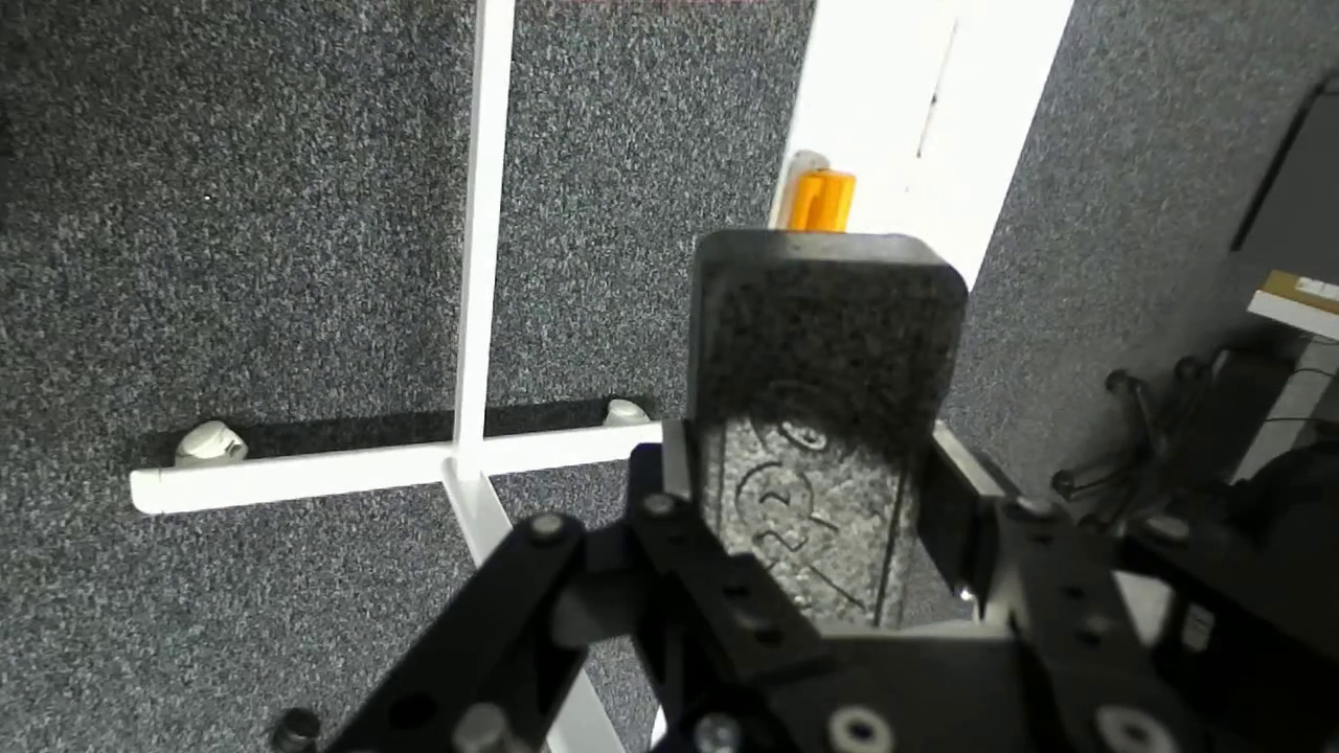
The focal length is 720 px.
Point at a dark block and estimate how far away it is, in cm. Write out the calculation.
Pixel: (821, 345)
Endpoints: (687, 400), (929, 437)
Size in the image = √((929 - 687)² + (437 - 400)²) = 245 px
Real size ≈ 5.0 cm
Distance = focal length · real size / size in the image = 720 · 5.0 / 245 = 14.7 cm
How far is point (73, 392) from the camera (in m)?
0.853
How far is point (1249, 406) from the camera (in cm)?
221.3
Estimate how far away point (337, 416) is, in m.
1.015
